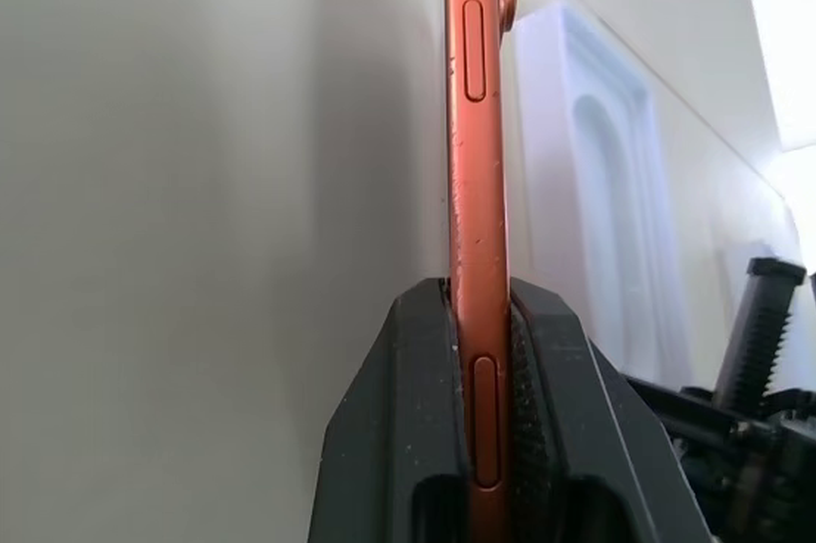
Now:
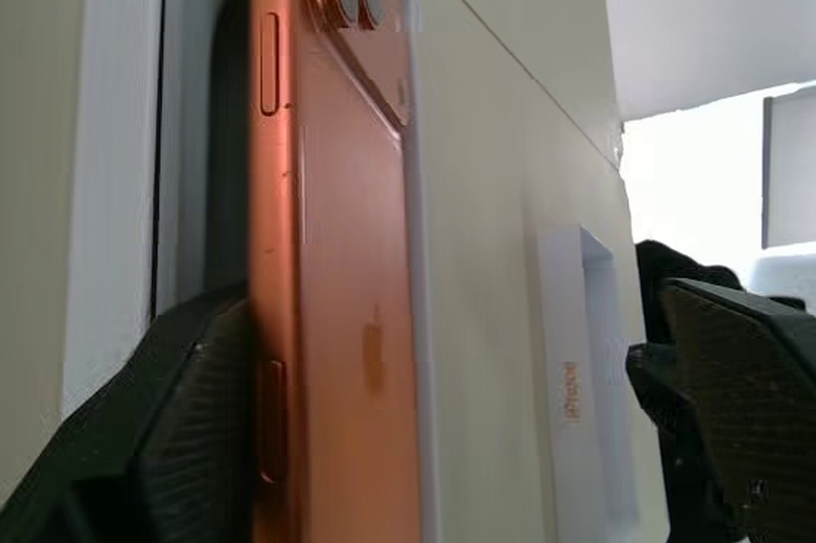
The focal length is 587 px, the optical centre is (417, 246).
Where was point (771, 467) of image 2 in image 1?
on the gripper
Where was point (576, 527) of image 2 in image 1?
hidden
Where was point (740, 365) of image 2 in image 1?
on the gripper
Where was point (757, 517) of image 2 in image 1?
on the gripper
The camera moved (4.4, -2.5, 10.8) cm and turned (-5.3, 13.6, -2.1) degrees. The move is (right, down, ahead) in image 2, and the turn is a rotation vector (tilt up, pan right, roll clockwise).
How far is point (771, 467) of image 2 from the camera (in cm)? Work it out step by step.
In image 1: it moves with the camera, so can't triangulate
Estimated depth ~ 7.0 cm
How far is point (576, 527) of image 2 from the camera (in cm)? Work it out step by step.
In image 1: hidden, so can't triangulate
Estimated depth ~ 31.0 cm
